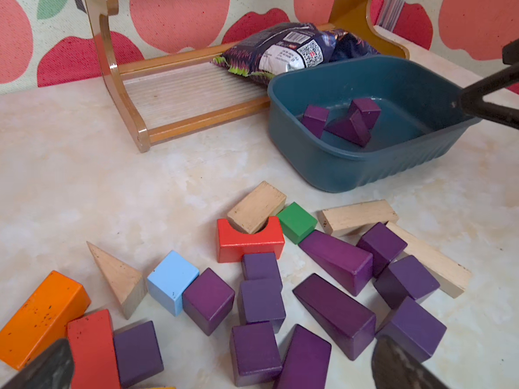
**Question:** In a 180-degree rotated copy of this photo, is the gripper to the left of the barcode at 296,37?
**Answer:** No

**Question:** Placing cropped thumbnails of the barcode and the light blue block at 175,273 side by side in their original left-to-right order, which would be at the left end, the light blue block at 175,273 or the barcode?
**Answer:** The light blue block

**Question:** With focus locked on the barcode, does the light blue block at 175,273 sit behind the focus or in front of the focus?
**Answer:** In front of the focus

**Question:** Does `assert z(the barcode) <= z(the red block at 237,244)` pass, with z the distance along the camera's optical axis?
**Answer:** No

